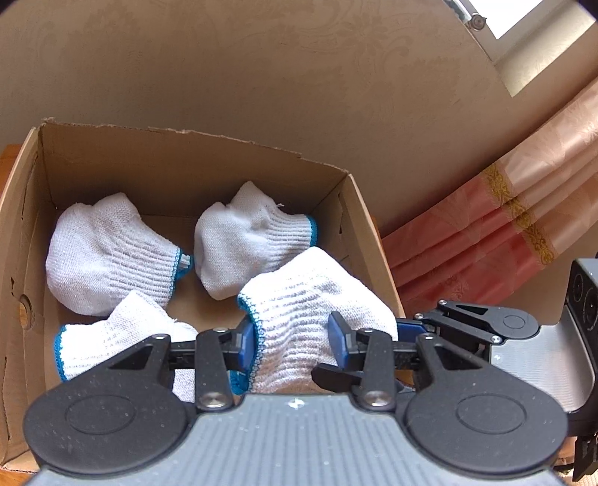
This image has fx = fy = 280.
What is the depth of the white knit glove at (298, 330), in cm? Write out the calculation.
Real size ≈ 5.9 cm
Edge pixels: (260, 274), (320, 362)
Size in pixels = √((320 - 260)² + (362 - 274)²) = 107 px
Distance = focal length × real size / size in pixels = 280 × 5.9 / 107 = 15.4 cm
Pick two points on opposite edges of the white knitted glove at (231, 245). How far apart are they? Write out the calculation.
Real size ≈ 9.8 cm
Edge pixels: (196, 269), (282, 212)
Size in pixels = √((282 - 196)² + (269 - 212)²) = 103 px
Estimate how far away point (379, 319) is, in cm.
16.3
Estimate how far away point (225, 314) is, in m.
0.25
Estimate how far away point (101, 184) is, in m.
0.19
